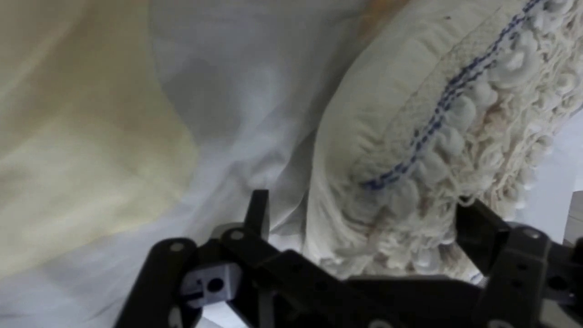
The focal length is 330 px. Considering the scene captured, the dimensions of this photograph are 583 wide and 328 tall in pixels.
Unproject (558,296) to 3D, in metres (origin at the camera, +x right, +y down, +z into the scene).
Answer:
(0.090, 0.045, 0.114)

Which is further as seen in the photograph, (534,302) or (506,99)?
(506,99)

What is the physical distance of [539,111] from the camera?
0.190 meters

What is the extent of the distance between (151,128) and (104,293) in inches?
2.88

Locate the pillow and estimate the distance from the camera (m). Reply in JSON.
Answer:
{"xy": [437, 150], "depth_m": 0.130}

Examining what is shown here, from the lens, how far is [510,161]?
0.573 ft

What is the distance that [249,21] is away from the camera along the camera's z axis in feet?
0.513

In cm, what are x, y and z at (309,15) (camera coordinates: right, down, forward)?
(0.8, -8.2, 18.4)

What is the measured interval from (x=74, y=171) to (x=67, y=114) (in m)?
0.020

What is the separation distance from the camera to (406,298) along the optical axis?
0.287 feet

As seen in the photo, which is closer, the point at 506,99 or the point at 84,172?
the point at 84,172

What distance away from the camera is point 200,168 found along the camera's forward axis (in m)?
0.160

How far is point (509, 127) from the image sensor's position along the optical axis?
0.160 metres

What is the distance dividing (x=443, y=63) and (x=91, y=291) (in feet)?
0.568

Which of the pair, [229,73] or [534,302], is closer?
[534,302]

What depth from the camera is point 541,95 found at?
0.187 m

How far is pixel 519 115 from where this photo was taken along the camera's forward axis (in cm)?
16.8

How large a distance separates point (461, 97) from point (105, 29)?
13.5 cm
